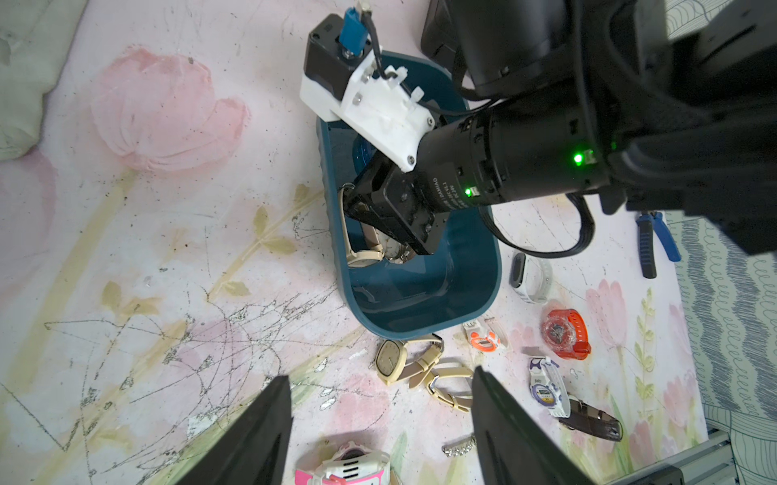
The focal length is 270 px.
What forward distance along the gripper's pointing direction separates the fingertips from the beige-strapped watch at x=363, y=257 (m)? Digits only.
0.15

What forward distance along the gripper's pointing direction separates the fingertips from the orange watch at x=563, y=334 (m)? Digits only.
0.19

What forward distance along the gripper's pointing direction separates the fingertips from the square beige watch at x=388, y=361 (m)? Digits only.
0.12

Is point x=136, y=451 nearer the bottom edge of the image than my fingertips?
yes

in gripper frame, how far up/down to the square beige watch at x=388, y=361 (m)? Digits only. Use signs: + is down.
0.12

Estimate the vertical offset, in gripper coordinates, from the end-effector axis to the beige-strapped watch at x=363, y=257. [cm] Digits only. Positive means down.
4

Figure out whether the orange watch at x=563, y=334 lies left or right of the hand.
right

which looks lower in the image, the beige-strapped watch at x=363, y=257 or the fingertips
the fingertips

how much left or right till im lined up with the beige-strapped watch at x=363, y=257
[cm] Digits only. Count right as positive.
-2

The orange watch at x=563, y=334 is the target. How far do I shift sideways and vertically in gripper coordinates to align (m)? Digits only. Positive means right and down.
[0.23, 0.17]

